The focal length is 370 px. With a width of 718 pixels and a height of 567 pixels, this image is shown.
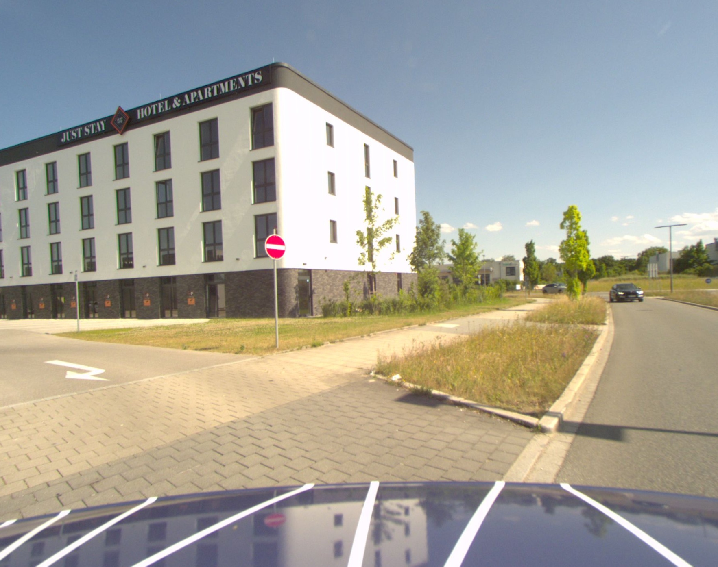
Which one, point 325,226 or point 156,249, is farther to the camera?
point 156,249

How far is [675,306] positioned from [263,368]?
97.5ft

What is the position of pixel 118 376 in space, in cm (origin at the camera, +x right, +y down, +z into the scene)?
(-475, 185, 748)

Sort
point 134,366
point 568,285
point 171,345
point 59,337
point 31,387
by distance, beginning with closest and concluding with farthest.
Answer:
point 31,387 → point 134,366 → point 171,345 → point 59,337 → point 568,285

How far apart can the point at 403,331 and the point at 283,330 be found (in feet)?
15.4

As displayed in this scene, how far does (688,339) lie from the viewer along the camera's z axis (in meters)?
10.3

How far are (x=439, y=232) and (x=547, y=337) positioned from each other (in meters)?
16.7

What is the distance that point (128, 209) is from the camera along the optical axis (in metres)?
25.4

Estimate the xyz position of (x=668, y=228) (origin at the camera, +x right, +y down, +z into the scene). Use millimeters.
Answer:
(31032, -5500, 35913)

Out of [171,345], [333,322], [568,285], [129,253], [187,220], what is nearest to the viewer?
[171,345]

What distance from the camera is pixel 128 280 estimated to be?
83.3ft

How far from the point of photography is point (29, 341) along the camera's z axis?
16.7 m

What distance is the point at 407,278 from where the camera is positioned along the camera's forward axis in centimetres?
3264

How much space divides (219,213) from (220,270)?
347 cm

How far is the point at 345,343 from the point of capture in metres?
10.2

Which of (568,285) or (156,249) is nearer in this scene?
(568,285)

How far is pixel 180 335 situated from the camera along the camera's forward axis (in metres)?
14.8

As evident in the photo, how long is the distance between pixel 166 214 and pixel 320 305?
1221 centimetres

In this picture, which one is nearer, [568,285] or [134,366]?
[134,366]

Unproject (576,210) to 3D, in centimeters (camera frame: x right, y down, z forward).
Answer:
(1235, -409, 2057)

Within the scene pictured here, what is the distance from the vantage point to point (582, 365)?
687 centimetres

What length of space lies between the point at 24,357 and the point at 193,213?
1401 centimetres

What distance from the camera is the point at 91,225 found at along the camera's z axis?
29204mm
